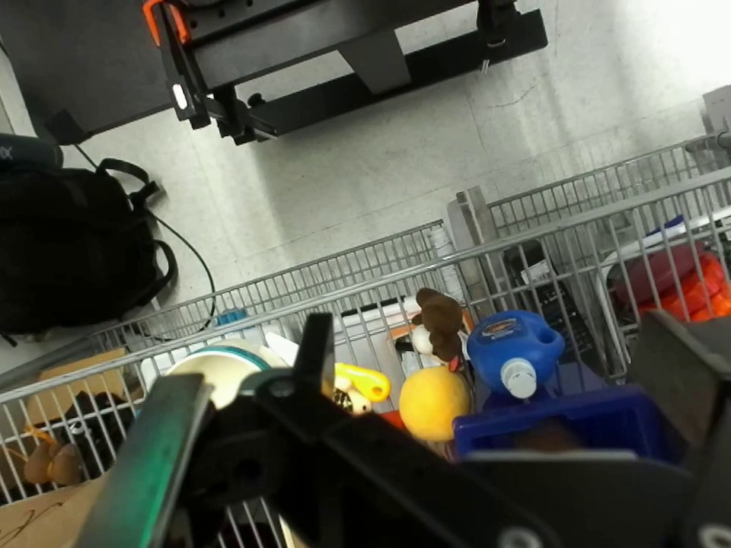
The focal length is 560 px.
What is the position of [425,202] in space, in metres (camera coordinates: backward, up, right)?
(-1.208, 0.156, 0.130)

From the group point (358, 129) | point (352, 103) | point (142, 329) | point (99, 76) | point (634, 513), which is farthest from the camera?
point (142, 329)

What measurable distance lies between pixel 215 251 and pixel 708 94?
3.488 ft

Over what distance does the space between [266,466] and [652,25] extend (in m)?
1.26

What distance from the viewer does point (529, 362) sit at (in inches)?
15.98

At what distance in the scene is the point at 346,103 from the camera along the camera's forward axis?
110.8cm

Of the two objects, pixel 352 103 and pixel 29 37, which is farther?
pixel 352 103

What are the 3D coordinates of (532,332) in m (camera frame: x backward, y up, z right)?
(-0.441, -0.047, 0.134)

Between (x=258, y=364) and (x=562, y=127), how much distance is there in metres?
0.90

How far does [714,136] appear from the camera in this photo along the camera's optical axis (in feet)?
3.24

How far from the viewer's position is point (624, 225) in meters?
1.01

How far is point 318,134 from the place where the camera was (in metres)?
1.23

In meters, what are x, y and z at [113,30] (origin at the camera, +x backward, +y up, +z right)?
(-0.487, 0.209, -0.215)

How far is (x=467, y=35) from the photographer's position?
3.454 feet

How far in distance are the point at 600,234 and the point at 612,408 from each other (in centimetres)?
73.8

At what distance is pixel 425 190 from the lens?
1.21 metres

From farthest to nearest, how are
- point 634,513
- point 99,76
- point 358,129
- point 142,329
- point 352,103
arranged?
point 142,329 → point 358,129 → point 352,103 → point 99,76 → point 634,513

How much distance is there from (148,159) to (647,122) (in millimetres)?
1088

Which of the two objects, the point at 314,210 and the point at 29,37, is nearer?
the point at 29,37

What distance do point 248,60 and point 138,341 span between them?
1012 mm

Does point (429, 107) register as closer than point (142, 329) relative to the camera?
Yes

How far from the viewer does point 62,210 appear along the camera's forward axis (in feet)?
3.49

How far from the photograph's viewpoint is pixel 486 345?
44.5 centimetres
